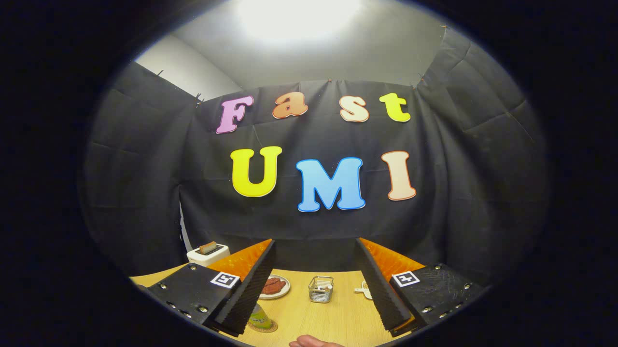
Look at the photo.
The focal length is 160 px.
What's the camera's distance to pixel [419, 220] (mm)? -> About 664mm.
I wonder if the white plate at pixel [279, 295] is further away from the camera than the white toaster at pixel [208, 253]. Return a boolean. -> false
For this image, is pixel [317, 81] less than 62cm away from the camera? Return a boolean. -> false
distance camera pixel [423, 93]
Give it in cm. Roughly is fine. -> Roughly 74cm.
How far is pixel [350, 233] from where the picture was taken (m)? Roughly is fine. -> I'd estimate 0.70m.
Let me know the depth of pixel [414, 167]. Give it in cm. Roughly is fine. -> The depth is 71cm.
